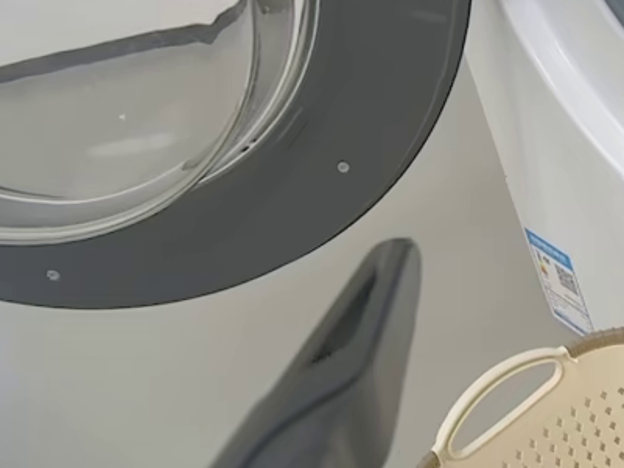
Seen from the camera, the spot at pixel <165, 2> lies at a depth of 17.1 in.
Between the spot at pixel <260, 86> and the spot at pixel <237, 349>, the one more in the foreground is the spot at pixel <260, 86>.
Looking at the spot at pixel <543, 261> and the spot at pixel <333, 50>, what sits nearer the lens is the spot at pixel <333, 50>.
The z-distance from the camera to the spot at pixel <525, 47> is 18.0 in.
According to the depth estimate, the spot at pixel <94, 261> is 21.2 in from the camera.
